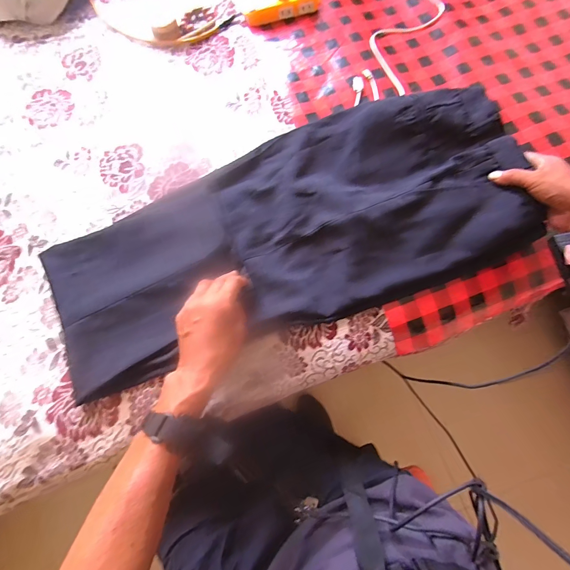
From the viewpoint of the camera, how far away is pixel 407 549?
38.9 cm

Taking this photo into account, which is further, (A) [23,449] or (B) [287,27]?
(B) [287,27]

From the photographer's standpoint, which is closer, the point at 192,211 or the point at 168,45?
the point at 192,211

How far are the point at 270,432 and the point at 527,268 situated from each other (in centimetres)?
51.8

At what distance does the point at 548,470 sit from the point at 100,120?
5.099ft

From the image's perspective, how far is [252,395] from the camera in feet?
1.455

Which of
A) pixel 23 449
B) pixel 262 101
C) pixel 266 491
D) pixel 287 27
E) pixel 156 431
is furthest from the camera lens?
pixel 287 27

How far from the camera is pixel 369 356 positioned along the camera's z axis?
0.474 m

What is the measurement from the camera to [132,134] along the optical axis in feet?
1.939

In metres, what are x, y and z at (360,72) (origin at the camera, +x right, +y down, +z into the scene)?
(0.138, -0.387, 0.598)

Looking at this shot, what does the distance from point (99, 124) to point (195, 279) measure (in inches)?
14.84

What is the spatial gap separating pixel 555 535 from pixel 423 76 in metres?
1.385

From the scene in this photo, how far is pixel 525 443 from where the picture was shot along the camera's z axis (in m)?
1.079

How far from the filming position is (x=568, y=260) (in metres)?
0.383

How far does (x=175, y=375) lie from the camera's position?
37.2 centimetres

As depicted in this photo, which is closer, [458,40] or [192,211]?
[192,211]

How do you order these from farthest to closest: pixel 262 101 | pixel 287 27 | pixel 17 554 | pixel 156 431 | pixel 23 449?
pixel 17 554, pixel 287 27, pixel 262 101, pixel 23 449, pixel 156 431

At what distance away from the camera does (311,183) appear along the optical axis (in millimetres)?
514

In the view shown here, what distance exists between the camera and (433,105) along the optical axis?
20.78 inches

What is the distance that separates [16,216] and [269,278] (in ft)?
1.448

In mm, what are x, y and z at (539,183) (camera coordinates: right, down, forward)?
(330, -132, 426)

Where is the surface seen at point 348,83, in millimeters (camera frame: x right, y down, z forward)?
(115, -367, 598)

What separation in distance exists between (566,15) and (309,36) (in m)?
0.507
